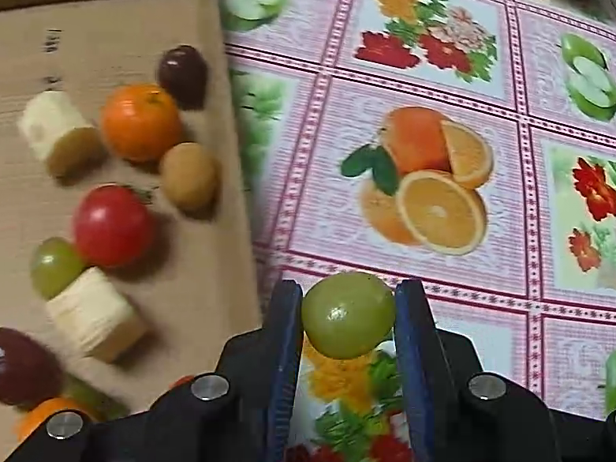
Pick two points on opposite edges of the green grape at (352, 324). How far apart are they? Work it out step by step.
Real size ≈ 2.2 cm
Edges: (336, 274), (362, 354)
Apparent size = √((362 - 336)² + (354 - 274)²) = 84 px
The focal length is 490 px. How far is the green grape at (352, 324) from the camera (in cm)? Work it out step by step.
Distance from the camera = focal length × real size / apparent size = 490 × 2.2 / 84 = 12.8 cm
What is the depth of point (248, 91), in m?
0.263
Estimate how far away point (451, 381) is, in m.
0.082
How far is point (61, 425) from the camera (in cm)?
6.5
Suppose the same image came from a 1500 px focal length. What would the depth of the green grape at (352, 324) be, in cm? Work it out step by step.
Distance from the camera = focal length × real size / apparent size = 1500 × 2.2 / 84 = 39.3 cm
